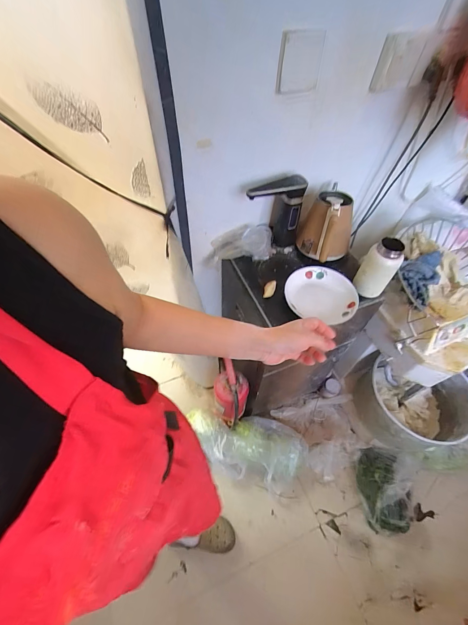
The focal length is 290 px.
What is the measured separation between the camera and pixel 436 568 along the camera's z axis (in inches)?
41.07

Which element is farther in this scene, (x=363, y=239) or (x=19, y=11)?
(x=363, y=239)

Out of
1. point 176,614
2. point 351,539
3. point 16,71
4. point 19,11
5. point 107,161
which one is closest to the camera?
point 19,11

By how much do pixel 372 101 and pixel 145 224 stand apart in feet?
1.971

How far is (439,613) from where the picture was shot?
3.203ft

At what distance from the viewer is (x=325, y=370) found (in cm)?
112.4

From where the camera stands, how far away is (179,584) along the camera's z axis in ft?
3.331

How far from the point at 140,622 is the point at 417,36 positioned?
5.695 feet

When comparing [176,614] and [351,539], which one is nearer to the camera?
[176,614]

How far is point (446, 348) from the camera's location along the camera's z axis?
2.779 ft

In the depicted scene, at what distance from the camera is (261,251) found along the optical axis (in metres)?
0.806

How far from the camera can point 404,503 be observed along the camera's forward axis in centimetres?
105.6

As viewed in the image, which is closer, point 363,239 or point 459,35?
point 459,35

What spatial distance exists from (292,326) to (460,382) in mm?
1041

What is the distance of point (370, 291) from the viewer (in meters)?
0.725

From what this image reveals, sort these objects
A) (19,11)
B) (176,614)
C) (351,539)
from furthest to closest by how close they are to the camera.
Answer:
(351,539) > (176,614) > (19,11)

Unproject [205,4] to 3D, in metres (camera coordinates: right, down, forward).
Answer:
(-0.047, -0.502, 0.469)

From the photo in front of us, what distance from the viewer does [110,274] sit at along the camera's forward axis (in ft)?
0.903

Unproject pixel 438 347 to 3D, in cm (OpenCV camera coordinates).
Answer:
(58.2, 9.9, 81.8)

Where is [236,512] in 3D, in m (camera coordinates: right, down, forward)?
(0.008, 0.797, 1.145)

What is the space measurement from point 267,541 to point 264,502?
0.412ft

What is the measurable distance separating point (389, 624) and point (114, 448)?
133.5 cm

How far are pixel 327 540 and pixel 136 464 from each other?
119.1 centimetres
